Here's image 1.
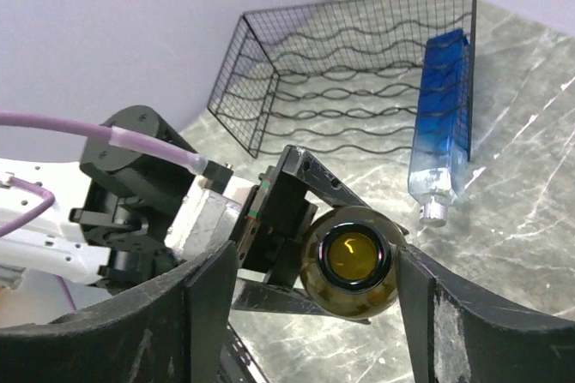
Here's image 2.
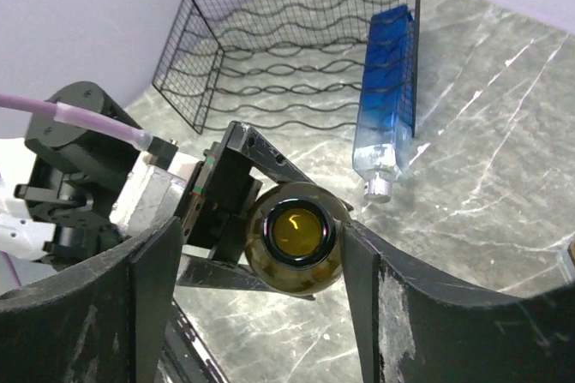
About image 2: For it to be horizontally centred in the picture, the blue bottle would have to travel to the left.
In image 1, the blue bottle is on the right.
